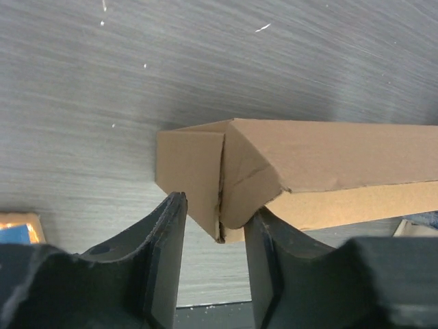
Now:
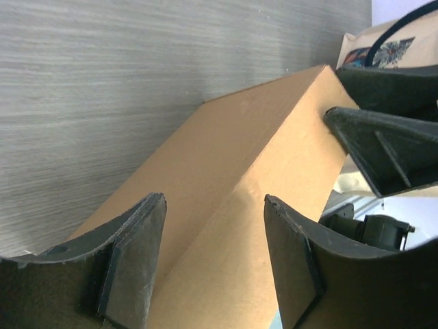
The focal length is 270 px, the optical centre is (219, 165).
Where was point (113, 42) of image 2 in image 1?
[250, 80]
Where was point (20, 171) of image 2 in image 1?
[154, 162]
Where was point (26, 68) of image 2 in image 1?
[184, 88]
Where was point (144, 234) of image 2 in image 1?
on the gripper
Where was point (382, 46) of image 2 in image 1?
out of view
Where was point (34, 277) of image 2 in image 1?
on the gripper
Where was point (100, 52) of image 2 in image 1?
[238, 86]
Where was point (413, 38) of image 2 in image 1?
out of view
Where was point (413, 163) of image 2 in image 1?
out of view
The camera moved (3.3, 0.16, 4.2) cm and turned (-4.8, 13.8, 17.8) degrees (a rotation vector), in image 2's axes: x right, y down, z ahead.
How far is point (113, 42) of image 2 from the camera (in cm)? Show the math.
Same point in image 1: (250, 80)
Lens distortion: small
With the camera's turn undone = (250, 80) rotated by (4.8, -13.8, -17.8) degrees = (153, 58)
Parallax in x = 153 - 113 = 40 px
Pixels from centre = 153 - 219 = -66 px
Depth = (focal length * move right - pixels from centre * move ahead) / parallax = (270 * 3.3 - (-66) * 4.2) / 40 = (891 - (-277.2)) / 40 = 1168.2 / 40 = 29.2 cm
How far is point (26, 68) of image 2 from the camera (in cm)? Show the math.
Same point in image 1: (184, 88)
Lens distortion: small
With the camera's turn undone = (184, 88) rotated by (4.8, -13.8, -17.8) degrees = (85, 83)
Parallax in x = 85 - 26 = 59 px
Pixels from centre = 85 - 219 = -134 px
Depth = (focal length * move right - pixels from centre * move ahead) / parallax = (270 * 3.3 - (-134) * 4.2) / 59 = (891 - (-562.8)) / 59 = 1453.8 / 59 = 24.6 cm
